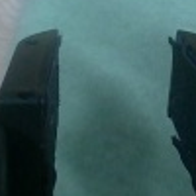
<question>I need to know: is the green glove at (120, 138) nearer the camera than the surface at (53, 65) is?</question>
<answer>No.</answer>
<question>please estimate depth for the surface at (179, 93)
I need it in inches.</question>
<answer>3.8 in.</answer>
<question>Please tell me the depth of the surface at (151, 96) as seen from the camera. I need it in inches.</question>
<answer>4.8 in.</answer>
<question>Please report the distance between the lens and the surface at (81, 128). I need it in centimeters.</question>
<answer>11.6 cm.</answer>
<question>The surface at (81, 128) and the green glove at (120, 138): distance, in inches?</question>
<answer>0.4 in.</answer>
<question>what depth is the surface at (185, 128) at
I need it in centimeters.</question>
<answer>9.3 cm.</answer>
